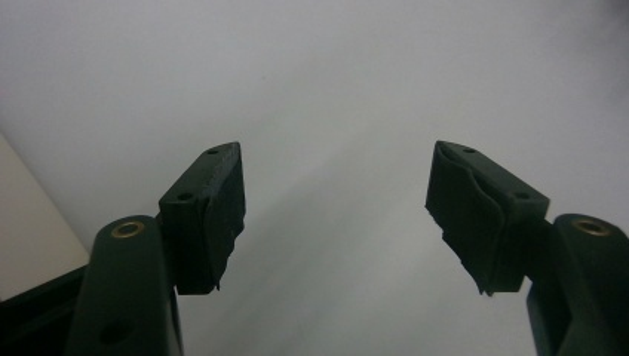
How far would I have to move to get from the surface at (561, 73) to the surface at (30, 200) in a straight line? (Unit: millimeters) 329 millimeters or so.
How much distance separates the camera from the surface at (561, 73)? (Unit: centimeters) That's 22.6 centimeters.
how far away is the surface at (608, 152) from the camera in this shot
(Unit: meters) Approximately 0.211 meters.
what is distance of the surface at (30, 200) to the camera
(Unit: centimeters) Approximately 14.9 centimeters.
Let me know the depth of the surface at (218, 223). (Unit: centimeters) Depth: 8.3 centimeters.
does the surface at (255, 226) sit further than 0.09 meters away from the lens Yes.
